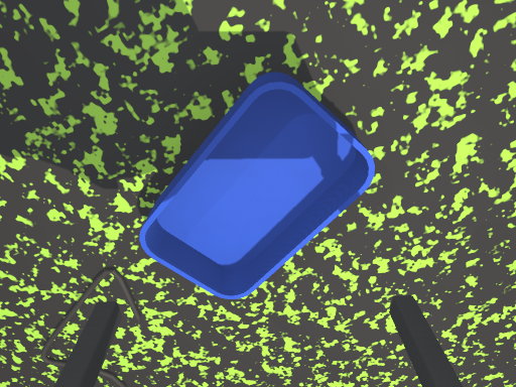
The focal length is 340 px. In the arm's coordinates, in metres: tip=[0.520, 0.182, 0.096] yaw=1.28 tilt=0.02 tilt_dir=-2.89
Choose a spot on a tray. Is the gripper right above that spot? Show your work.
Tray: pixel (257, 188)
Spot straight below the gripper: (255, 209)
Gap right in the picture ≈ 0.001 m
Gap up in the picture ≈ 0.013 m
Picture right, in the arm's axes = (cos(yaw), sin(yaw)) = (cos(1.28), sin(1.28)) = (0.287, 0.958)
Picture up, in the arm's axes = (-sin(yaw), cos(yaw)) = (-0.958, 0.287)
Move = gap right × picture right + gap up × picture up = 0.001 × (0.287, 0.958) + 0.013 × (-0.958, 0.287) = (-0.012, 0.005) m
New position = tip + move = (0.520, 0.182) + (-0.012, 0.005) = (0.508, 0.187) m
Distance to move = √((-0.012)² + 0.005²) = 0.013 m
Lined up (within 0.02 m)? 0.013 < 0.02, so yes
